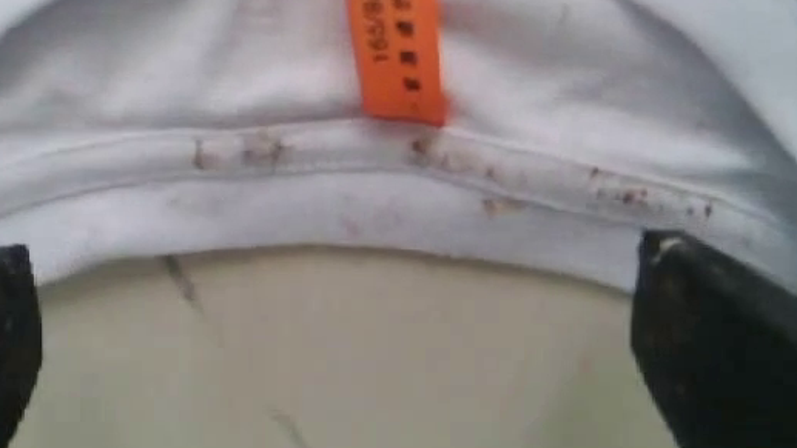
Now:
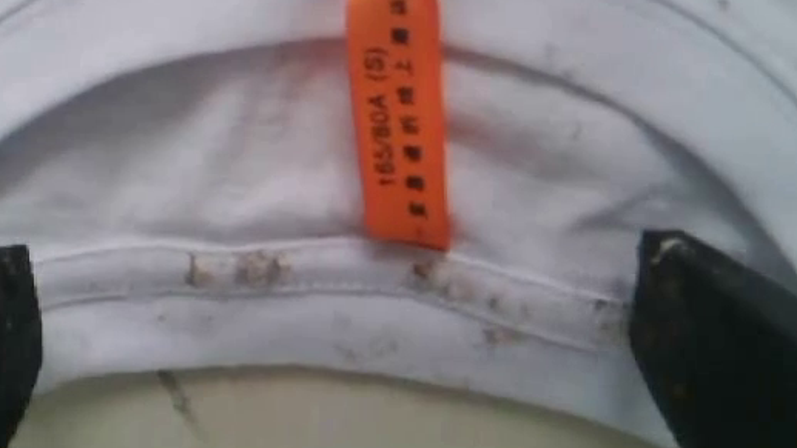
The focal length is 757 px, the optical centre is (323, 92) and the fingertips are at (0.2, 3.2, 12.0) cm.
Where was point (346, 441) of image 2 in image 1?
[352, 313]
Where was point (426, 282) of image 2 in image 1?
[424, 156]
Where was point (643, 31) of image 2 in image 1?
out of view
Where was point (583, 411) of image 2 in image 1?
[582, 272]
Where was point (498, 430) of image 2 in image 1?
[499, 293]
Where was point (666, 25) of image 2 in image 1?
out of view
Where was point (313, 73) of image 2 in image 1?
out of view
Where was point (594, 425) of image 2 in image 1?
[593, 283]
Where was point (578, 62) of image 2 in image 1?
out of view
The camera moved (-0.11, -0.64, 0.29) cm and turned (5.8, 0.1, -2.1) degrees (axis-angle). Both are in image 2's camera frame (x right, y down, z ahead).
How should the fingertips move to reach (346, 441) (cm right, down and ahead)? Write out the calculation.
In image 1: (352, 313)
Lens distortion: small
Corrected for the turn = (352, 313) rotated by (-5.8, -0.1, 2.1) degrees = (342, 400)
Parallax in y = 400 − 441 = -41 px
Pixels from centre = 400 − 92 = 308 px
Depth = (focal length × move down − pixels from centre × move ahead) ÷ parallax = (757 × (-0.64) − 308 × 0.29) ÷ (-41) = (-484.48 − 89.32) ÷ (-41) = -573.8 ÷ (-41) = 14.0 cm
Right of the camera = (x − centre x) × depth ÷ focal length = (346 − 323) × 14.0 ÷ 757 = 0.4 cm
Down from the camera = (y − centre y) × depth ÷ focal length = (441 − 92) × 14.0 ÷ 757 = 6.5 cm
Offset = (right, down, depth) − fingertips = (0.4, 6.5, 14.0) − (0.2, 3.2, 12.0) = (0.2, 3.3, 2.0) cm
Would closing now pinch that exact spot? no
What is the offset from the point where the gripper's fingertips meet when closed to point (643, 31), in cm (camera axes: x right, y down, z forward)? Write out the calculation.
In image 1: out of view, so can't triangulate
Depth ≈ 12.2 cm
Right of the camera = (x − centre x) × depth ÷ focal length = (643 − 323) × 12.2 ÷ 757 = 5.2 cm
Down from the camera = (y − centre y) × depth ÷ focal length = (31 − 92) × 12.2 ÷ 757 = -1.0 cm
Offset = (right, down, depth) − fingertips = (5.2, -1.0, 12.2) − (0.2, 3.2, 12.0) = (5.0, -4.2, 0.2) cm
Would closing now pinch that exact spot? no
